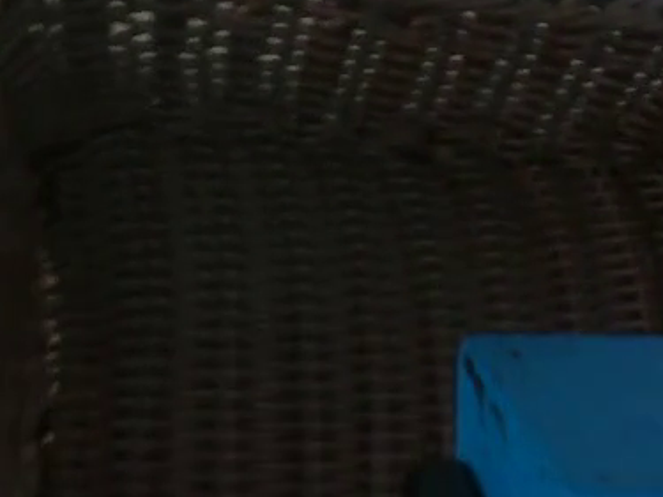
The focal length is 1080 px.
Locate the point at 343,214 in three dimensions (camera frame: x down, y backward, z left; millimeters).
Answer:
(-10, -330, -4)

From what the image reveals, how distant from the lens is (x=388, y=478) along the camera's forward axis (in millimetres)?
308

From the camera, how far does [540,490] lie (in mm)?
86

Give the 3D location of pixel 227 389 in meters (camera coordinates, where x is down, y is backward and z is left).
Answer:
(0.039, -0.301, 0.029)

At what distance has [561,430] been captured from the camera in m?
0.090

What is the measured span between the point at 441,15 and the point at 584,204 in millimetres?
91

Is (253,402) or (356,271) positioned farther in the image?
(356,271)

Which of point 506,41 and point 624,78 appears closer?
point 506,41

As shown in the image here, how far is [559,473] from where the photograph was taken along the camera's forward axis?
83mm

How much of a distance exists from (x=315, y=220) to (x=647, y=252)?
11.4 cm

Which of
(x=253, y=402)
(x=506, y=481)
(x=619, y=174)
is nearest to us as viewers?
(x=506, y=481)

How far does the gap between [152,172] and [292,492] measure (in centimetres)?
9.9

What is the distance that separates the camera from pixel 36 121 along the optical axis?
293 millimetres

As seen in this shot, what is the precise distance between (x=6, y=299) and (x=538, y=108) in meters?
0.173

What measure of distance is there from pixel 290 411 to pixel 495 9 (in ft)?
0.415

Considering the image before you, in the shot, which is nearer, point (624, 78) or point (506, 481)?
point (506, 481)

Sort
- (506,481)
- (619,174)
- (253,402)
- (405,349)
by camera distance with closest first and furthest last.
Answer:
(506,481), (253,402), (405,349), (619,174)

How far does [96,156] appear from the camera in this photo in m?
0.310

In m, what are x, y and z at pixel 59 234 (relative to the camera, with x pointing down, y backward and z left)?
(-0.004, -0.299, 0.076)

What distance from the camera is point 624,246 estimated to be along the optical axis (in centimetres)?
36.0

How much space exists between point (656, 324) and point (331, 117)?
0.124 m

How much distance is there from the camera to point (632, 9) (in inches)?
12.60

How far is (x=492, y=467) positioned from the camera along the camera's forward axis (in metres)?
0.101
